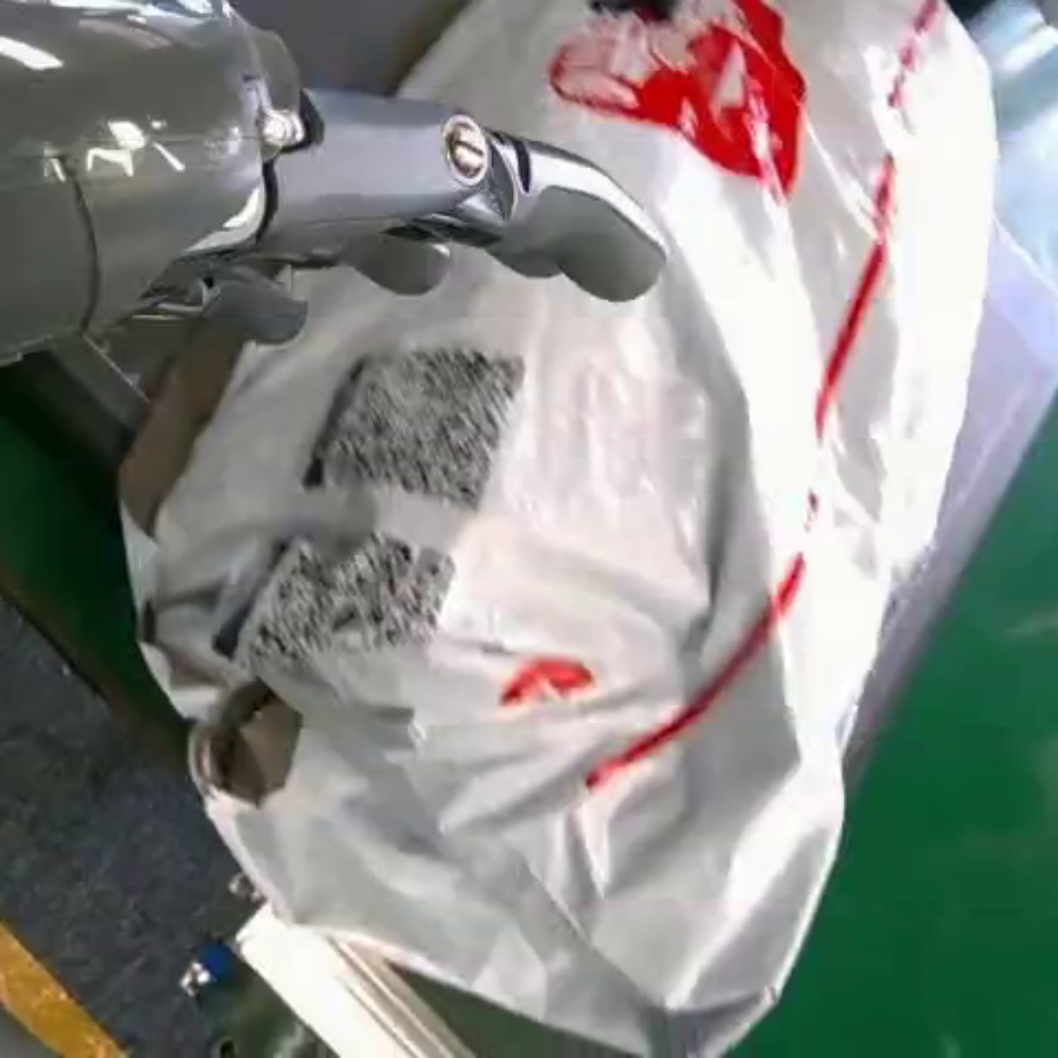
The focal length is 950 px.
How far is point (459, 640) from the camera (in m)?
0.173
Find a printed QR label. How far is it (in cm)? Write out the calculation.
Position in the image: (424, 402)
Edge pixels: (332, 410), (500, 433)
Span in the image = sqrt((500 - 332)^2 + (433 - 410)^2) = 170 px
True span ≈ 3.5 cm
Depth = focal length * true span / span in the image = 950 * 3.5 / 170 = 19.6 cm
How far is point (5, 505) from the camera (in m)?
0.247
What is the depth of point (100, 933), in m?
0.819
